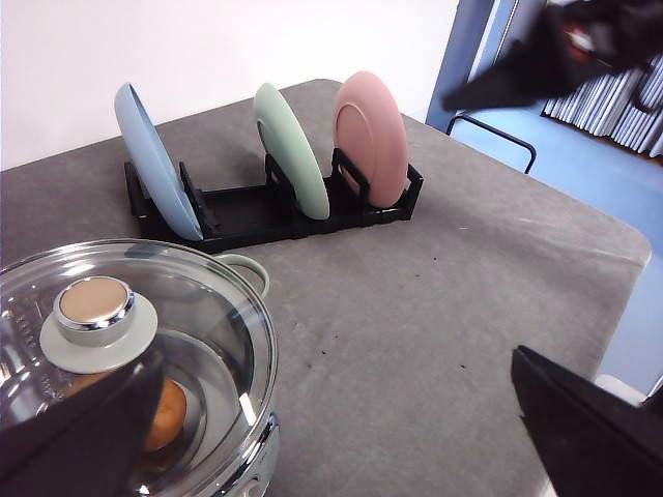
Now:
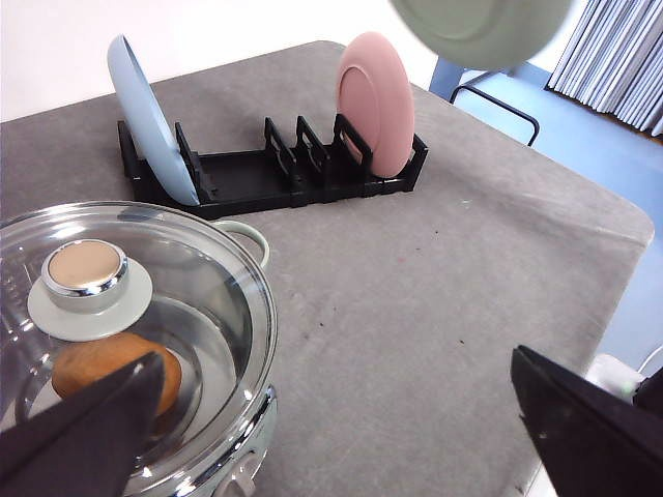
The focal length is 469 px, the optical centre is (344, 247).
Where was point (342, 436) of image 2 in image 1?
[346, 464]
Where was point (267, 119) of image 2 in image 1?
[268, 155]
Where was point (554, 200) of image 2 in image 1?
[550, 224]
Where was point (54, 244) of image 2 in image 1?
[64, 282]
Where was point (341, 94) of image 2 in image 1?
[337, 130]
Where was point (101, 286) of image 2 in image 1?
[108, 320]
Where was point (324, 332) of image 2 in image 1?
[326, 360]
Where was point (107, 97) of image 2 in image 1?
[114, 140]
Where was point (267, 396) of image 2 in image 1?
[270, 423]
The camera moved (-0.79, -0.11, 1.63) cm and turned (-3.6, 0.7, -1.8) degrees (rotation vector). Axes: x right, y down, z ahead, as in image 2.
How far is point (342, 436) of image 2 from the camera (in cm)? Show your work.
In image 1: (346, 464)
Lens distortion: small
With the camera's turn undone = (346, 464) rotated by (3.6, -0.7, 1.8) degrees = (334, 429)
Disparity in x = 334 - 342 = -8 px, too small to triangulate
Estimated depth ~ 44.0 cm
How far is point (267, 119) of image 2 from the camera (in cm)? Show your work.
In image 1: (268, 155)
Lens distortion: small
With the camera's turn undone = (268, 155) rotated by (3.6, -0.7, 1.8) degrees = (264, 121)
Disparity in x = 264 - 267 = -3 px, too small to triangulate
Estimated depth ~ 68.8 cm
